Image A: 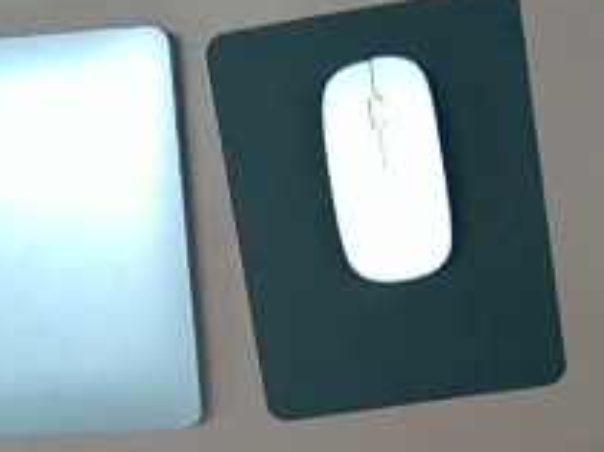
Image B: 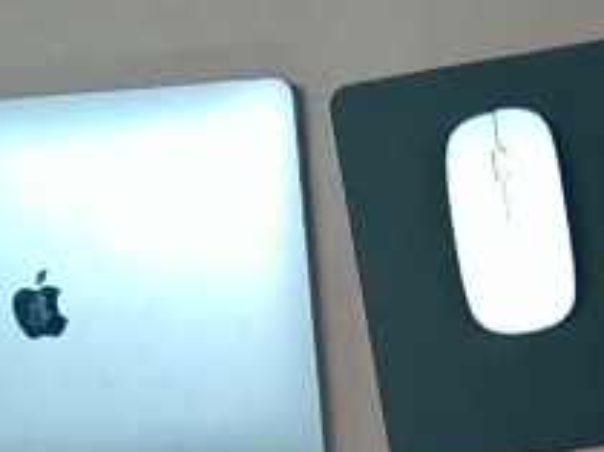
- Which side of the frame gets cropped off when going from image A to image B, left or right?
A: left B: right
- B: right
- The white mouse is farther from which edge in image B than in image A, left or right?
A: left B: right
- A: left
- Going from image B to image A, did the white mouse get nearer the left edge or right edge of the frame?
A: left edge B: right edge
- A: left edge
